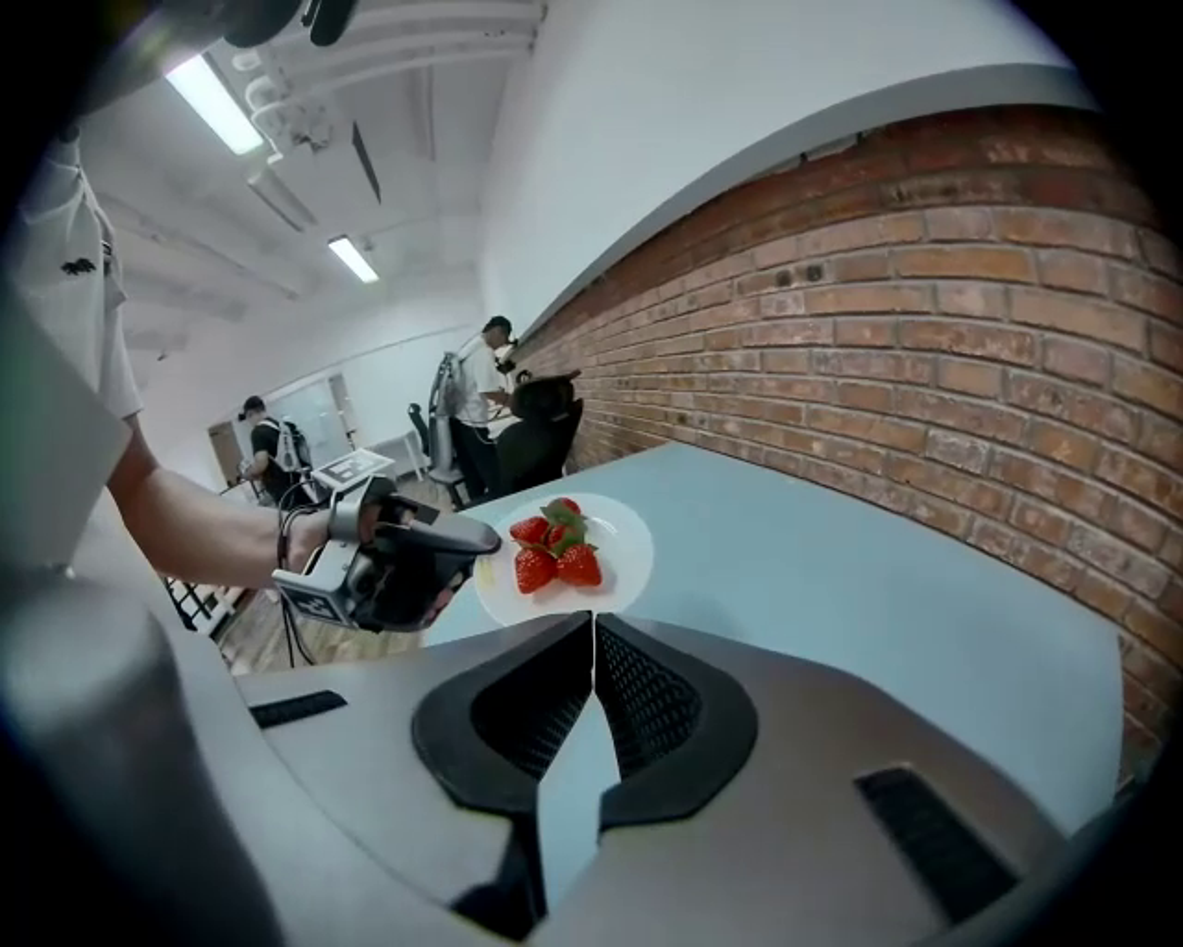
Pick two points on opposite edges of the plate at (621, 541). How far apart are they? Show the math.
Real span ≈ 14.8 cm
Edges: (478, 566), (652, 544)
Span in pixels = sqrt((652 - 478)^2 + (566 - 544)^2) = 175 px
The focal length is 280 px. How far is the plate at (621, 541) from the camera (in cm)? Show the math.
Distance = focal length * real span / span in pixels = 280 * 14.8 / 175 = 23.7 cm
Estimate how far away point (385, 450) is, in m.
3.61
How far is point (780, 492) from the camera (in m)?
0.53
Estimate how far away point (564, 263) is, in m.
1.03
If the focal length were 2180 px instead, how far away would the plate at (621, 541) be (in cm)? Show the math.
Distance = focal length * real span / span in pixels = 2180 * 14.8 / 175 = 184.4 cm
